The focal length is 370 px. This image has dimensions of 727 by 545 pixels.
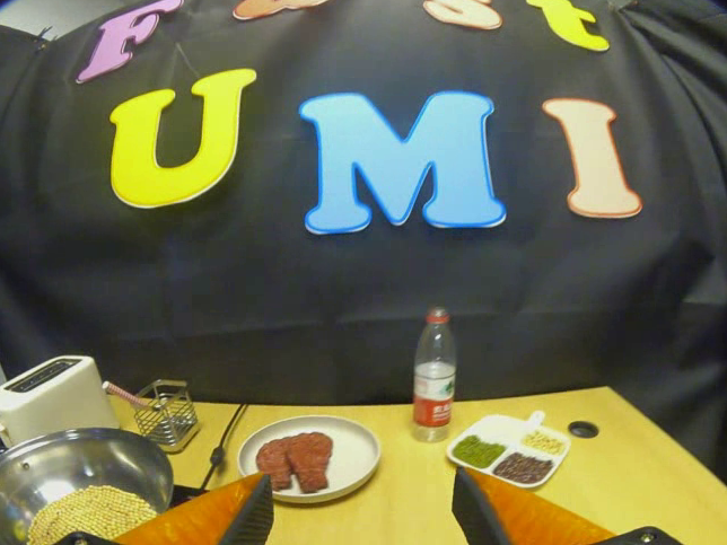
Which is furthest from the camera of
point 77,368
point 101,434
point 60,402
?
point 77,368

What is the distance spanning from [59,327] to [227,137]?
60.9cm

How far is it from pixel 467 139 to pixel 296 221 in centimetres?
35.6

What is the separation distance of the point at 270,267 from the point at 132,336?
1.188 feet

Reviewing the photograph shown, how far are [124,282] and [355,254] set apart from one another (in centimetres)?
48.7

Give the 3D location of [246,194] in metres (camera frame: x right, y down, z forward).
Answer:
(-0.212, -0.169, 0.632)

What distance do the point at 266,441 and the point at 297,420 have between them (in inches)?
2.73

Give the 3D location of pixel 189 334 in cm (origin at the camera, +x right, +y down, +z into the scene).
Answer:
(-34.9, 13.0, 65.3)

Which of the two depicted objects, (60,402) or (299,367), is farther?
(299,367)

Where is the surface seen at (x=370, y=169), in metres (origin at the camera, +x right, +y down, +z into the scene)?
(0.013, -0.209, 0.622)

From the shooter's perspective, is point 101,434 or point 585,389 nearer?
point 101,434

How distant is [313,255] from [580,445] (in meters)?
0.578

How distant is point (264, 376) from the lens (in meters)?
0.657

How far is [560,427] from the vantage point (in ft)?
1.611

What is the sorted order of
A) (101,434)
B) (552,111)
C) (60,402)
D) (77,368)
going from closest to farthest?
(101,434) < (60,402) < (77,368) < (552,111)

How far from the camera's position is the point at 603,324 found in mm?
599

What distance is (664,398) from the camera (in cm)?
55.0

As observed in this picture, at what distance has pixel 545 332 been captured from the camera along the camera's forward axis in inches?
24.22

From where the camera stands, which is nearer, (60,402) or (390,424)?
(60,402)

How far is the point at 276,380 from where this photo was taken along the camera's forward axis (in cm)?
65.7

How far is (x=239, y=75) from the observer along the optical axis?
2.010 ft

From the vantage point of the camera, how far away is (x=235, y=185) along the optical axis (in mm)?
632

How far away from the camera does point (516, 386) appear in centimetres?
62.9
